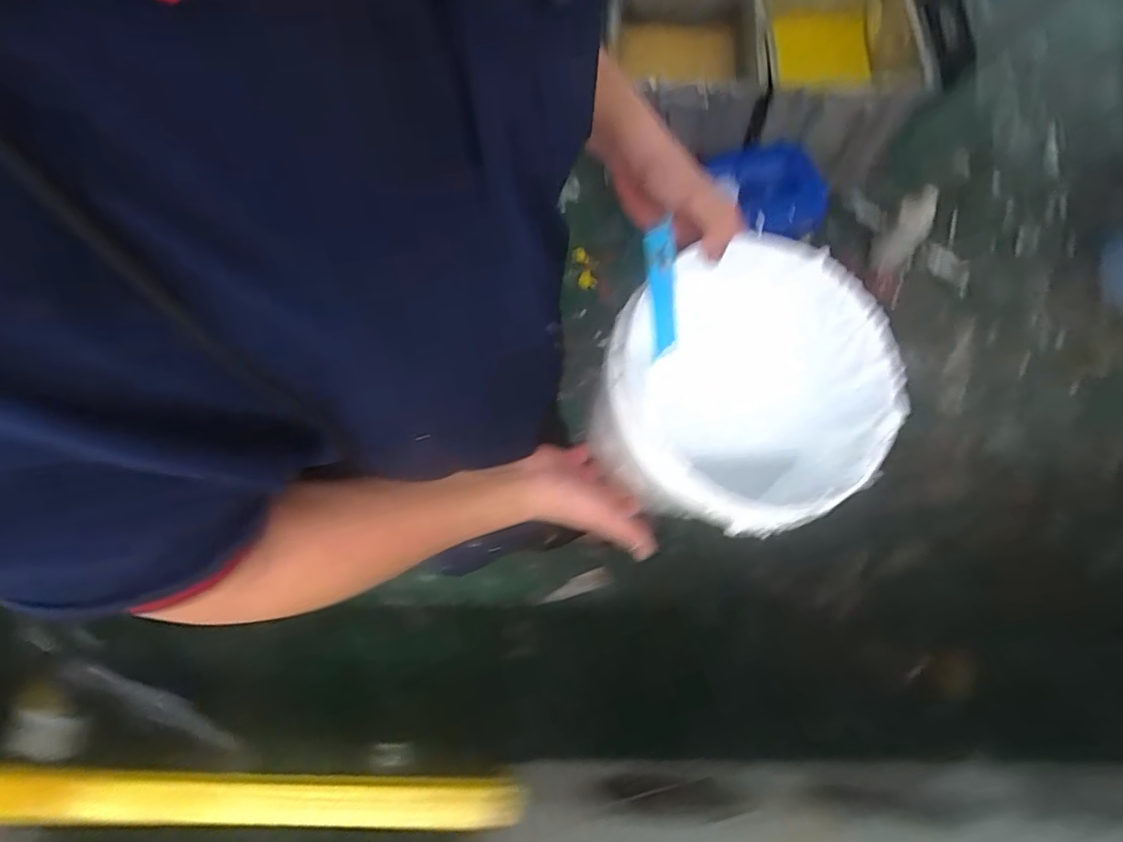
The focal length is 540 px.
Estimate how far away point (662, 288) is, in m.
0.413
